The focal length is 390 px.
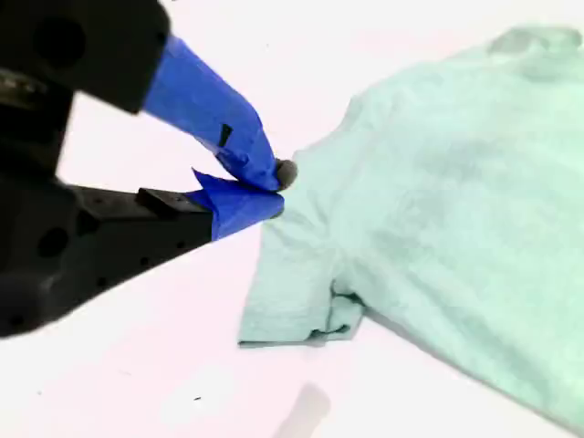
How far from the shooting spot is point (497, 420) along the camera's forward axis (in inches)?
5.66

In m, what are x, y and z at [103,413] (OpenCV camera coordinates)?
(-0.107, 0.115, 0.207)

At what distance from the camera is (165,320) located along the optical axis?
0.230 m

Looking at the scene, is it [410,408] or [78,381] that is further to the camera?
[78,381]

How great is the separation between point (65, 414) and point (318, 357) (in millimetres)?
148

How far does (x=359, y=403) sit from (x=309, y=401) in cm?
2.2

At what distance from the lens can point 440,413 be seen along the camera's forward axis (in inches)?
5.92

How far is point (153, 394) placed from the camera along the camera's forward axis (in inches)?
7.98

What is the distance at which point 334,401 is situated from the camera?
0.545ft

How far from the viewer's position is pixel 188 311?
228 mm

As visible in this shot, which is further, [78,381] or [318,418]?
[78,381]

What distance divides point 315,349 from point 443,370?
2.21 inches

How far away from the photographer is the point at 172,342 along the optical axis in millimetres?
218

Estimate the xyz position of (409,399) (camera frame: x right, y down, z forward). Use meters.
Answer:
(0.038, 0.081, 0.156)

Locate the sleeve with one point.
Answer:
(297, 319)

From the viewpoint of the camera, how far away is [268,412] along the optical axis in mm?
174

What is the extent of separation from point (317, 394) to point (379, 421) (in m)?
0.029

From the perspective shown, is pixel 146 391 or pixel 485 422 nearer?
pixel 485 422
